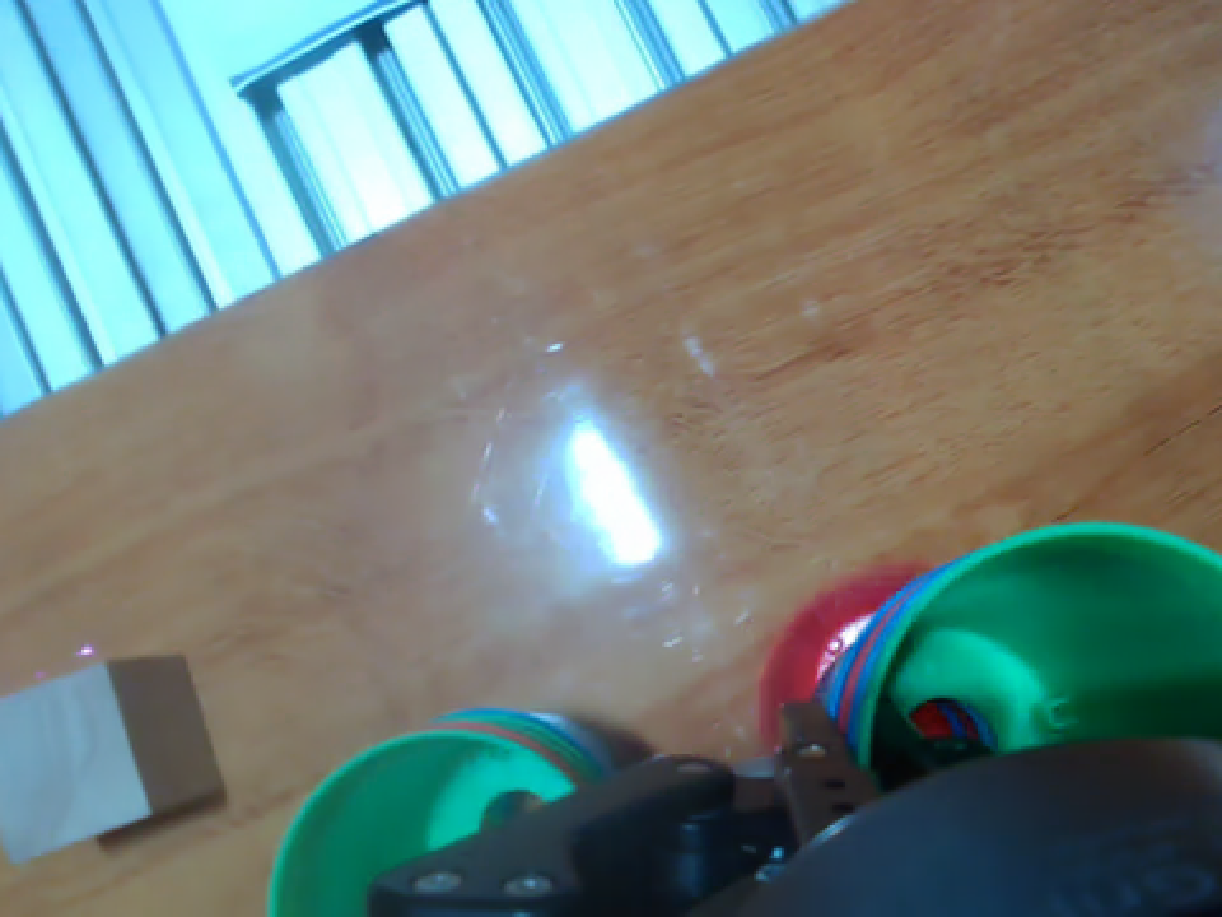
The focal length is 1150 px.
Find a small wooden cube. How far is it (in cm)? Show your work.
Location: (90, 747)
Edges: (67, 675), (118, 827)
Span in pixels = sqrt((118 - 67)^2 + (827 - 675)^2) = 160 px
Actual span ≈ 4.8 cm
Distance from the camera = focal length * actual span / span in pixels = 1150 * 4.8 / 160 = 34.5 cm
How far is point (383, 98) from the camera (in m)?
0.419
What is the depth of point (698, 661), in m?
0.388
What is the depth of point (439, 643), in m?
0.394
